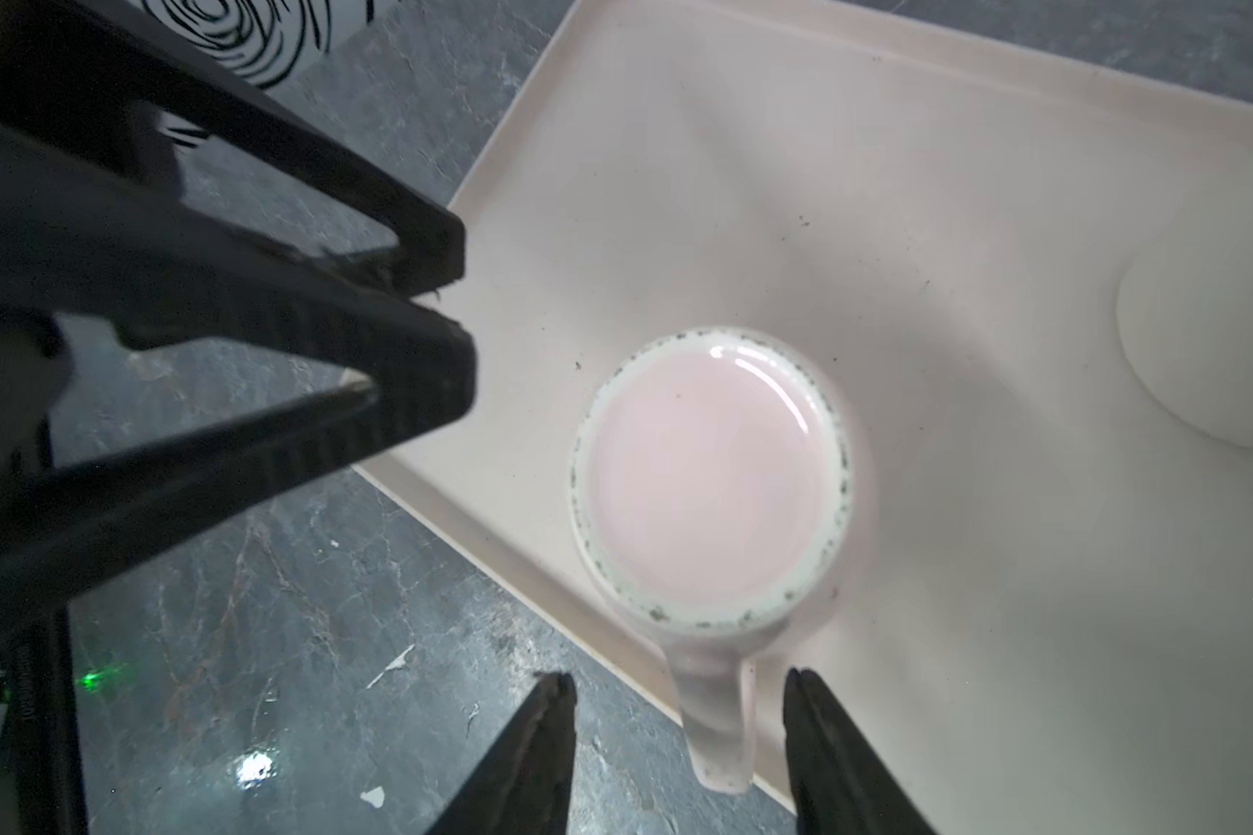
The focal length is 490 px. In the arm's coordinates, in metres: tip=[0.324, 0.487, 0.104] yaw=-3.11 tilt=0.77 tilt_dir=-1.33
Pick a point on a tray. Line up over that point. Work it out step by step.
Tray: pixel (1101, 658)
Where the gripper would land: (672, 695)
Error right in the picture ≈ 0.121 m
Error up in the picture ≈ -0.005 m, ignoring height (the point only appears above the landing spot because of the viewpoint)
Picture right, in the arm's axes = (cos(yaw), sin(yaw)) = (cos(-3.11), sin(-3.11)) = (-1.000, -0.032)
Picture up, in the arm's axes = (-sin(yaw), cos(yaw)) = (0.032, -1.000)
Move = error right * picture right + error up * picture up = 0.121 * (-1.000, -0.032) + (-0.005) * (0.032, -1.000) = (-0.121, 0.001) m
Target = tip + move = (0.324, 0.487) + (-0.121, 0.001) = (0.203, 0.488) m
Length of the move = sqrt((-0.121)^2 + 0.001^2) = 0.121 m
Lined up to begin with (within 0.02 m)? 0.121 >= 0.02, so no
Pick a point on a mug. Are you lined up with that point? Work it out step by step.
Mug: pixel (720, 470)
Where the gripper would land: (672, 695)
Error right in the picture ≈ 0.012 m
Error up in the picture ≈ 0.039 m
Picture right, in the arm's axes = (cos(yaw), sin(yaw)) = (cos(-3.11), sin(-3.11)) = (-1.000, -0.032)
Picture up, in the arm's axes = (-sin(yaw), cos(yaw)) = (0.032, -1.000)
Move = error right * picture right + error up * picture up = 0.012 * (-1.000, -0.032) + 0.039 * (0.032, -1.000) = (-0.011, -0.039) m
Target = tip + move = (0.324, 0.487) + (-0.011, -0.039) = (0.313, 0.448) m
Length of the move = sqrt((-0.011)^2 + (-0.039)^2) = 0.041 m
Lined up (within 0.02 m)? 0.041 >= 0.02, so no
